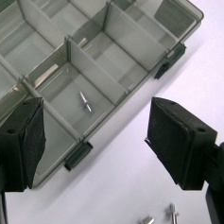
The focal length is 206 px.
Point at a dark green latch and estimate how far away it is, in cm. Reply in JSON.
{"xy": [78, 156], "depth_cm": 15.2}
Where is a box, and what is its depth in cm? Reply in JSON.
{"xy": [2, 46], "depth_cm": 19.9}
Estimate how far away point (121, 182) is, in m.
0.181
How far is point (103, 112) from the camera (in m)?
0.191
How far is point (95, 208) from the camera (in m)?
0.175
